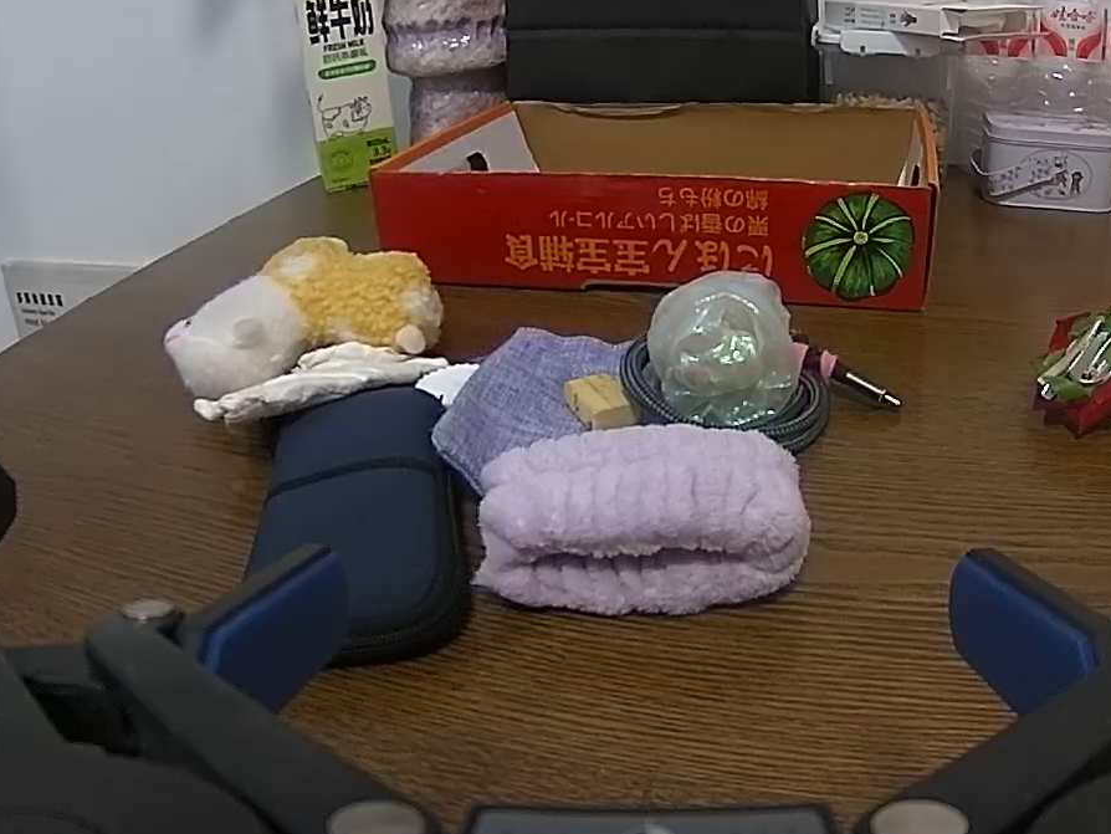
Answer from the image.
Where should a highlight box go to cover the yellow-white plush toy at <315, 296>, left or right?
left

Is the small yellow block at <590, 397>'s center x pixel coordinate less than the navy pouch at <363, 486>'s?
no

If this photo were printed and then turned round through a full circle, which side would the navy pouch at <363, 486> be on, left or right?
left

